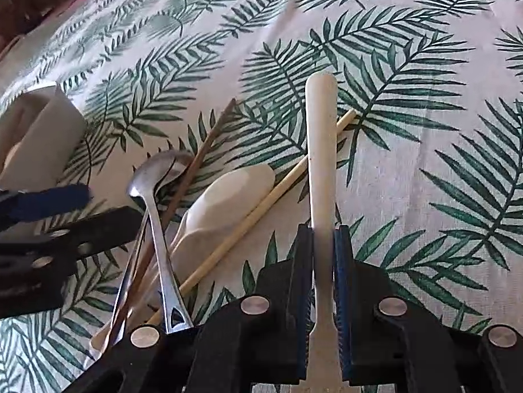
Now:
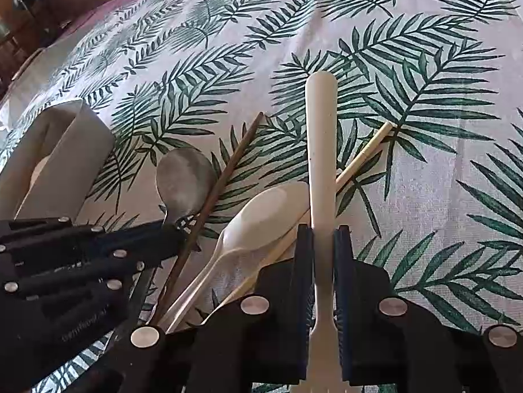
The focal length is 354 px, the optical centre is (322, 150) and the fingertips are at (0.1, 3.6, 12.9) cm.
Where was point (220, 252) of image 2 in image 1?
[183, 234]
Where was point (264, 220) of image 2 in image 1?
[225, 202]
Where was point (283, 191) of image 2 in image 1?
[245, 173]
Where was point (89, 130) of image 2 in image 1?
[62, 116]
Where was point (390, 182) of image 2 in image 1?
[352, 169]
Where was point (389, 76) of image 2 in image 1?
[357, 66]
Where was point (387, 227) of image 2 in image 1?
[348, 214]
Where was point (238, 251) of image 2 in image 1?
[200, 232]
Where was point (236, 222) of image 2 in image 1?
[199, 204]
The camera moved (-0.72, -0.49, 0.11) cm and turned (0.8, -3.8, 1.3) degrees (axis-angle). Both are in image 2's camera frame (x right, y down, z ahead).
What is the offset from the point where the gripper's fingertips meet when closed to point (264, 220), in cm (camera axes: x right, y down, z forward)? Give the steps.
In image 1: (225, 202)
Lens distortion: too large to triangulate
Estimated depth ≈ 18.2 cm
Right of the camera ≈ -3.1 cm
Down from the camera ≈ 3.7 cm
Offset = (right, down, depth) − fingertips = (-3.1, 3.7, 18.2) − (0.1, 3.6, 12.9) = (-3.2, 0.1, 5.3) cm
Between the fingers? no
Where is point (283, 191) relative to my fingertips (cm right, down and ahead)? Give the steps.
In image 1: (245, 173)
Lens distortion: small
Corrected for the turn = (245, 173) rotated by (-0.8, 3.8, -1.3) degrees = (270, 179)
Disparity in x = 270 − 283 = -13 px
Pixels from centre = 270 − 322 = -52 px
Depth = (focal length × move right − pixels from centre × move ahead) / disparity = (354 × (-0.72) − (-52) × 0.11) / (-13) = (-254.88 − (-5.72)) / (-13) = -249.16 / (-13) = 19.2 cm
Right of the camera = (x − centre x) × depth / focal length = (283 − 322) × 19.2 / 354 = -2.1 cm
Down from the camera = (y − centre y) × depth / focal length = (191 − 150) × 19.2 / 354 = 2.2 cm
Offset = (right, down, depth) − fingertips = (-2.1, 2.2, 19.2) − (0.1, 3.6, 12.9) = (-2.2, -1.4, 6.3) cm
Between the fingers? no
